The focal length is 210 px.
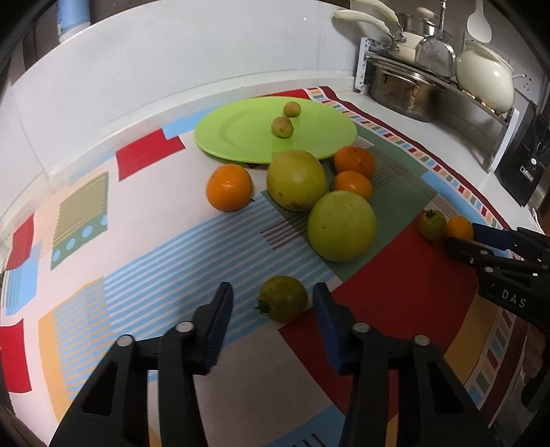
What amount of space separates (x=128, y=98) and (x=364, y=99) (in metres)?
0.510

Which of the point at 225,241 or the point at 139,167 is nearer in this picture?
the point at 225,241

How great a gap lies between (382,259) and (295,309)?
0.278ft

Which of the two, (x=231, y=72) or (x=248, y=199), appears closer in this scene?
(x=248, y=199)

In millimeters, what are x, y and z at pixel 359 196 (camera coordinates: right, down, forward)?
(59, -25, 133)

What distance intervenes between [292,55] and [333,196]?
1.275 ft

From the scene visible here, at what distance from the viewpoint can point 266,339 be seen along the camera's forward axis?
0.119m

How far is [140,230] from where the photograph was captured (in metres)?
0.172

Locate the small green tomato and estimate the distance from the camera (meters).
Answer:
(283, 298), 0.112 meters

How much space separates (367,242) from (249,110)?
0.288m

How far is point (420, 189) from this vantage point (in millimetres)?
202

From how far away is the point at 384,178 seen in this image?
0.210 meters

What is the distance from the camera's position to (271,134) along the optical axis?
25.9 centimetres

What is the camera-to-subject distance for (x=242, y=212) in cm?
18.1

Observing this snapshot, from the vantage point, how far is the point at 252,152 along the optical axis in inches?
8.64

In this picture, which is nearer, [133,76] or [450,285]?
[450,285]

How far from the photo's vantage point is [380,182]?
0.206m

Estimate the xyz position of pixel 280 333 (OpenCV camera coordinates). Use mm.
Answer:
(5, 62, 121)
